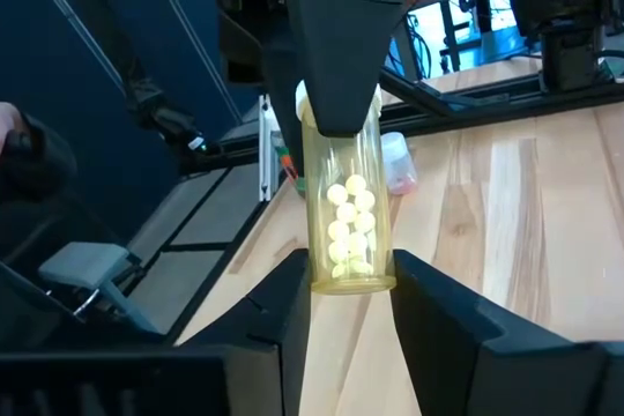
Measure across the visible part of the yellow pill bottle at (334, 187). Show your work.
True size: about 2.3 cm
Edge pixels: (306, 190), (385, 183)
Size in pixels = sqrt((385 - 306)^2 + (190 - 183)^2) = 79 px
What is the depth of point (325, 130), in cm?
9.2
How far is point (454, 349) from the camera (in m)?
0.068
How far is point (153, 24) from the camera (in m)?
2.718
